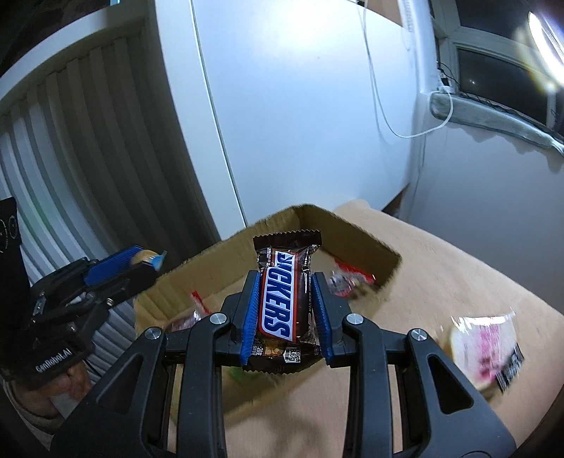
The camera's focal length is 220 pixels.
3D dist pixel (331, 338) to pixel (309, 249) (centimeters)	6.2
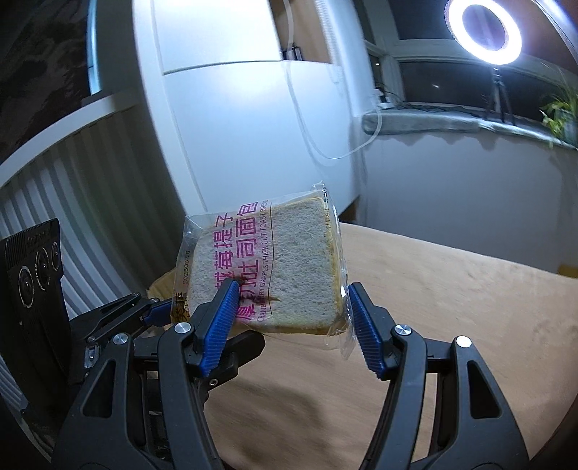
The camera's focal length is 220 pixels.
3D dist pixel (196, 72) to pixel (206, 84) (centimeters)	3.3
